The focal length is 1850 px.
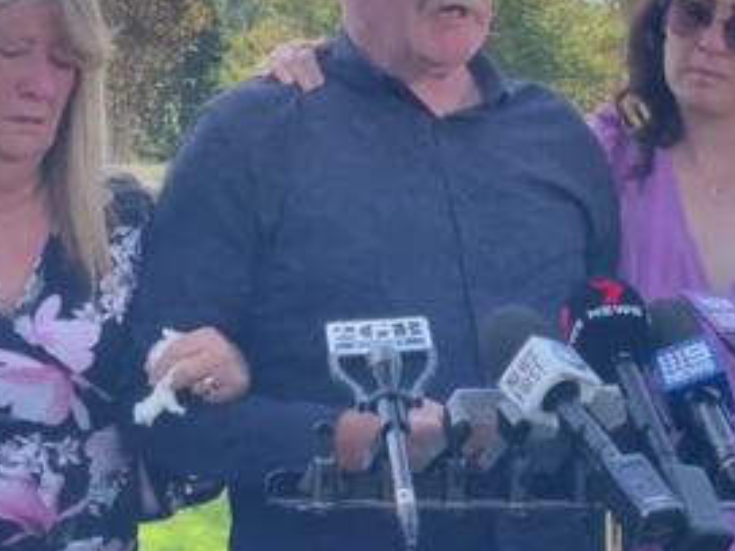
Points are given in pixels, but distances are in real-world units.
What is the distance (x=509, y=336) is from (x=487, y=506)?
1.01ft

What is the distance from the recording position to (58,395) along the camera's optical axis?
359 centimetres

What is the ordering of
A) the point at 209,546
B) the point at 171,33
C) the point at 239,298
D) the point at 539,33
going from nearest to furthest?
the point at 239,298 → the point at 209,546 → the point at 171,33 → the point at 539,33

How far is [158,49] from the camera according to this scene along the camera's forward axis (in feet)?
155

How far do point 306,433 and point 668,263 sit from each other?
965 millimetres

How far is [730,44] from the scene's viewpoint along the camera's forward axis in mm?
3883

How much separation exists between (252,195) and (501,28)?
5422cm

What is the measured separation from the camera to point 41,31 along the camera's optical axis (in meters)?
3.65

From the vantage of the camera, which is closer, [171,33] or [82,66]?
[82,66]

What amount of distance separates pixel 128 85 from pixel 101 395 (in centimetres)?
3899

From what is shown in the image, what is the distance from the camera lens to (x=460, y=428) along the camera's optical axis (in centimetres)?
262

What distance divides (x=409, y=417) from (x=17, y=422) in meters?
1.19

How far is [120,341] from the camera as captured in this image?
145 inches

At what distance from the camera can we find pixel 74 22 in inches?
144

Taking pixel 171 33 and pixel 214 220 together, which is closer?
pixel 214 220

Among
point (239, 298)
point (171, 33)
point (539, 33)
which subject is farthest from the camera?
point (539, 33)

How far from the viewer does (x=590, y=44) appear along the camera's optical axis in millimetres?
60851

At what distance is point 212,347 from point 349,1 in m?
0.94

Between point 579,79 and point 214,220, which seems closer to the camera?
point 214,220

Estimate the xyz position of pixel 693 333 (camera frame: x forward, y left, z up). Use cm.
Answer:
(274, -47, -8)

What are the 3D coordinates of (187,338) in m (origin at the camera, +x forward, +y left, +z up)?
(3.18, 0.31, -0.11)

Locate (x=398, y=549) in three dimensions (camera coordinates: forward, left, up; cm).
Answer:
(353, -6, -52)

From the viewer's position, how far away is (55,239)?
375 centimetres
